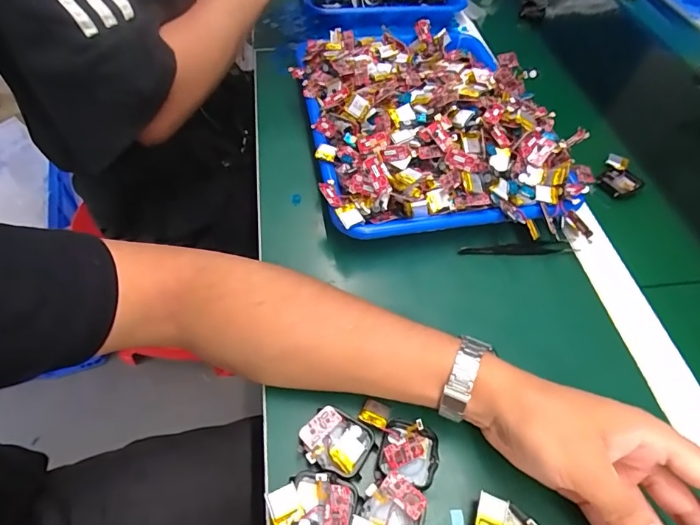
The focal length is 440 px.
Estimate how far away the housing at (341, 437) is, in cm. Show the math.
Edges: (303, 425), (365, 462)
Physical size across the view: about 4.9 cm
Size in the image = sqrt((365 - 303)^2 + (462 - 425)^2) = 72 px
Distance from the camera = focal length * physical size / size in the image = 440 * 4.9 / 72 = 29.9 cm
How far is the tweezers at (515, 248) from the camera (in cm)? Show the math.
Edges: (457, 251), (570, 246)
Physical size across the view: about 10.9 cm
Size in the image = sqrt((570 - 457)^2 + (251 - 246)^2) = 113 px
Distance from the camera = focal length * physical size / size in the image = 440 * 10.9 / 113 = 42.4 cm
